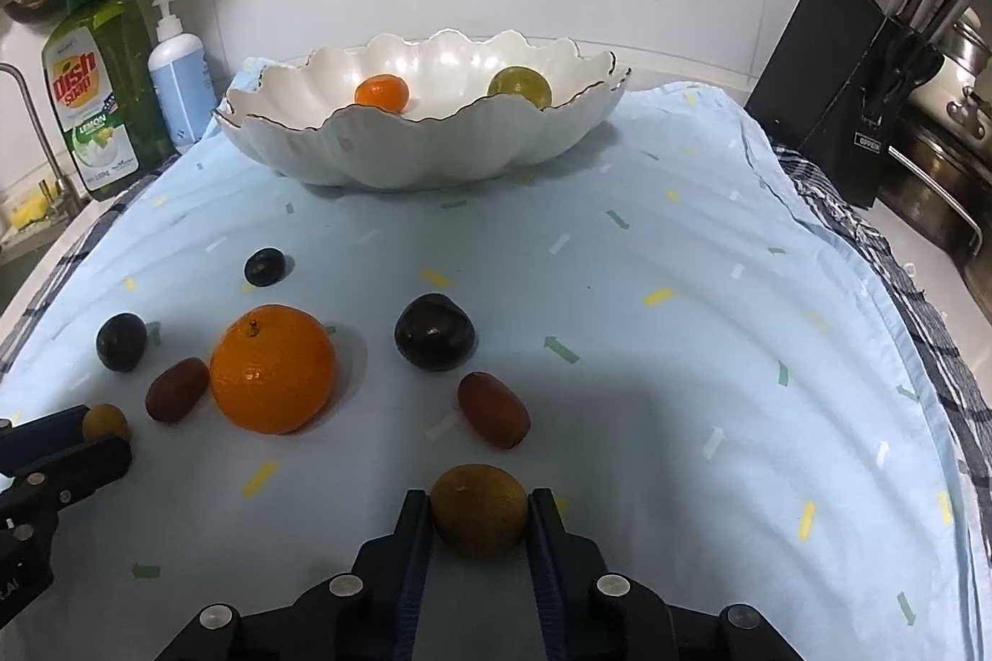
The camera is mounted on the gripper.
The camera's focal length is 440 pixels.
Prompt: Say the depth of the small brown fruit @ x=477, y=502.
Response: It's 10.5 centimeters away.

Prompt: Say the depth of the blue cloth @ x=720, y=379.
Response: It's 15.3 centimeters away.

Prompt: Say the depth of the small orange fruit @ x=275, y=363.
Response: It's 12.6 centimeters away.

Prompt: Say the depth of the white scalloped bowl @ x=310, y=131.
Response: It's 17.2 centimeters away.

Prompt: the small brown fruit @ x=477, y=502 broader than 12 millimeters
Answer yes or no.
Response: Yes.

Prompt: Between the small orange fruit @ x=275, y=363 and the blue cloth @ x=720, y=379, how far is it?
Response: Somewhere around 15.9 centimeters.

